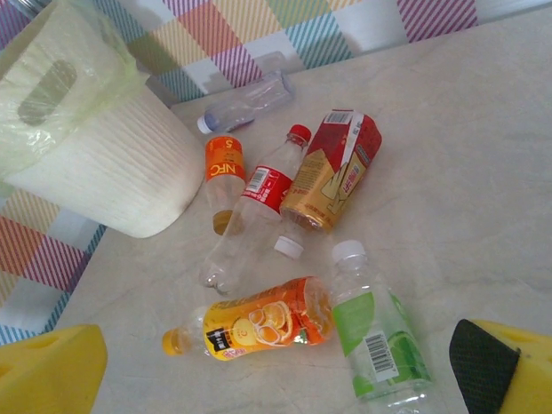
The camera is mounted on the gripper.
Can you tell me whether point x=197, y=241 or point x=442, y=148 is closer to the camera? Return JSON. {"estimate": "point x=442, y=148"}
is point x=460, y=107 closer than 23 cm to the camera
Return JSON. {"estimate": false}
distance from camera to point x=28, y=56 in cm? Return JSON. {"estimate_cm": 37.5}
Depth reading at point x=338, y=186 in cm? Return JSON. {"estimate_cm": 38.1}
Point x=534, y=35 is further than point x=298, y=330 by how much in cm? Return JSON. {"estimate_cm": 7.8}
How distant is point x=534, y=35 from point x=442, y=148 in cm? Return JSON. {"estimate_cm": 16.8}
